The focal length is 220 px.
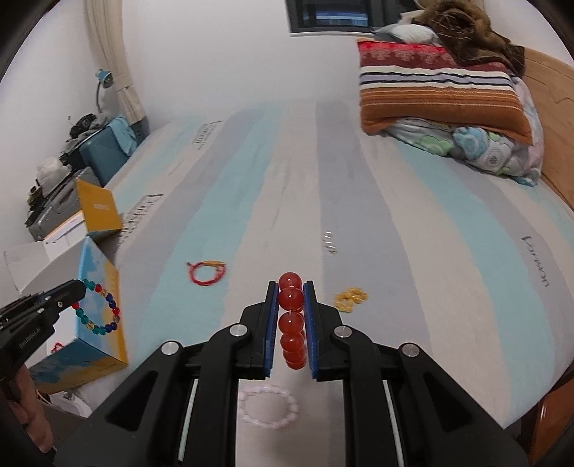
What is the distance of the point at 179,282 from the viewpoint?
347mm

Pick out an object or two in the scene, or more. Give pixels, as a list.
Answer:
- red round-bead bracelet (292, 323)

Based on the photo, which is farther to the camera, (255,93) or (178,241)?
(255,93)

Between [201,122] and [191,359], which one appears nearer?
[191,359]

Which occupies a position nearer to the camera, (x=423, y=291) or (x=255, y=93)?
(x=423, y=291)

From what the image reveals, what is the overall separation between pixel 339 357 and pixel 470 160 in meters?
0.81

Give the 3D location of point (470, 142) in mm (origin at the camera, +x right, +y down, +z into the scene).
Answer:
(564, -290, 488)

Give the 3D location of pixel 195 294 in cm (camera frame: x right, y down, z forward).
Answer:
(-16.0, 10.0, 32.8)

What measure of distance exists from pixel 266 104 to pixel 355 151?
664 mm

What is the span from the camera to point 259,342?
71 millimetres

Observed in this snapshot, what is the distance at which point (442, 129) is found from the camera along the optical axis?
57.5 centimetres

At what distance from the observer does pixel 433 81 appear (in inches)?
19.44

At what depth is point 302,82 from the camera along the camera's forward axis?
95.1cm

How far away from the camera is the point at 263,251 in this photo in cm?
38.5

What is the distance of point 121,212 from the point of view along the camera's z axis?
0.56m

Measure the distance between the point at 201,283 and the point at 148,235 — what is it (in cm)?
24.4

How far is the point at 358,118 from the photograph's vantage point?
0.84 m

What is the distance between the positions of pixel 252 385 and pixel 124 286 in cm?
33.0
